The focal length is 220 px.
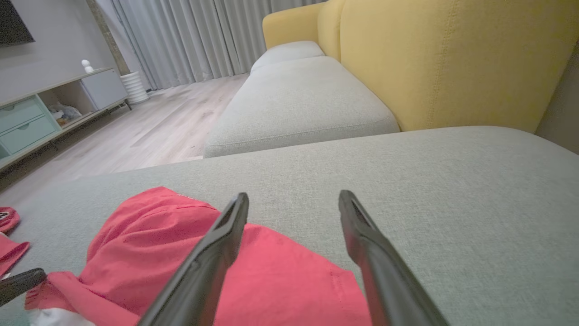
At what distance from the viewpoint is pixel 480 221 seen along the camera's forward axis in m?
0.230

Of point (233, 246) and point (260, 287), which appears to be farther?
point (260, 287)

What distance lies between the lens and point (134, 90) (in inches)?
114.50

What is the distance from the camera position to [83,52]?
2.464 metres

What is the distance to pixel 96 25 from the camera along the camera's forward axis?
8.627 feet

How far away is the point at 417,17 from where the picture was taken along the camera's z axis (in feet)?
1.612

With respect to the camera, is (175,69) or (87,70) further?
(175,69)

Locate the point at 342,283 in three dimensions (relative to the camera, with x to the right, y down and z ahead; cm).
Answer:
(4.2, 8.0, 17.7)

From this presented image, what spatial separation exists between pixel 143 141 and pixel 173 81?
2365 mm

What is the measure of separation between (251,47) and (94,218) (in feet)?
11.924

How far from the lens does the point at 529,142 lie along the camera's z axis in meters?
0.350

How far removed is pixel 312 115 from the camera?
62.6 cm

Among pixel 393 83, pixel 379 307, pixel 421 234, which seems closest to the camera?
pixel 379 307

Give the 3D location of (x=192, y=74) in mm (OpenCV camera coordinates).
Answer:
(-1573, -1726, 3545)

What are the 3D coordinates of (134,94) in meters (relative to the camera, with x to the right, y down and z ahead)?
(-2.074, -1.165, 2.923)

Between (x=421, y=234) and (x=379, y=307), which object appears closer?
(x=379, y=307)

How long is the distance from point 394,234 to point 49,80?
3302 millimetres

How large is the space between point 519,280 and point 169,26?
426.9 centimetres

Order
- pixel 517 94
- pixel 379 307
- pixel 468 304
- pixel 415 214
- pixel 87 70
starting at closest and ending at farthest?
1. pixel 379 307
2. pixel 468 304
3. pixel 415 214
4. pixel 517 94
5. pixel 87 70

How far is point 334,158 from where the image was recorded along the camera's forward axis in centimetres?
37.4

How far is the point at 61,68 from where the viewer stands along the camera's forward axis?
7.284 ft

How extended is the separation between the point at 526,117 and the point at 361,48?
66.2 cm

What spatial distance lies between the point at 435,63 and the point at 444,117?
123 mm
